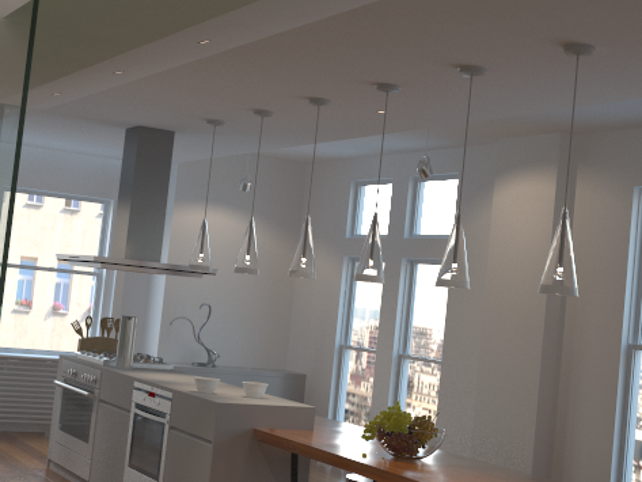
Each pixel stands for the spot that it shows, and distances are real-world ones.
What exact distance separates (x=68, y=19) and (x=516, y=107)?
2.95m

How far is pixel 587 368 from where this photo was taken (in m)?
7.78

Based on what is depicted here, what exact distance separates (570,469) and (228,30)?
179 inches

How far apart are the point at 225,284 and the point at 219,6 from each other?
7.69 m

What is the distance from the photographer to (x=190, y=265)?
7828mm

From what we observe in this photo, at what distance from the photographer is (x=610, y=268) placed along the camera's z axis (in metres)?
7.68

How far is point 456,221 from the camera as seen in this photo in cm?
533

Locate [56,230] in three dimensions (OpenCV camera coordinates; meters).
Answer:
(-2.43, -0.10, 11.11)

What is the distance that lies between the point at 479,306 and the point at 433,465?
328cm

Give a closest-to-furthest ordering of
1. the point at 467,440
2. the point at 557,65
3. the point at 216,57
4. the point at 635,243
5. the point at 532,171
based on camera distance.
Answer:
the point at 557,65 < the point at 216,57 < the point at 635,243 < the point at 532,171 < the point at 467,440

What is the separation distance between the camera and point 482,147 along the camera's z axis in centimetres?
906

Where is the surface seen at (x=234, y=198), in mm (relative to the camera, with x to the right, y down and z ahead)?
(-806, -393, 11206)

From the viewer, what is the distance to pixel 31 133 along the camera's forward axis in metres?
9.74

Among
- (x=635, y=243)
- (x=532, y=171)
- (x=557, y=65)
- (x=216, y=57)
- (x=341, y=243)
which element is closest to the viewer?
(x=557, y=65)

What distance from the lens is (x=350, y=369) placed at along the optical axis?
10.6 meters

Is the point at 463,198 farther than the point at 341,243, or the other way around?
the point at 341,243

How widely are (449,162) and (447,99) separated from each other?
3205 millimetres

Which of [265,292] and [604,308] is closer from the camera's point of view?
[604,308]

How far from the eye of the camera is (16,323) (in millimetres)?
10905

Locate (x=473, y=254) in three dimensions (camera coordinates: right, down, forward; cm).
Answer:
(114, 10, 902)

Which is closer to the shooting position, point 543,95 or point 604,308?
point 543,95

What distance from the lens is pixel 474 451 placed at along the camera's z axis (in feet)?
28.0

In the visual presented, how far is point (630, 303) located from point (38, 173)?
568 centimetres
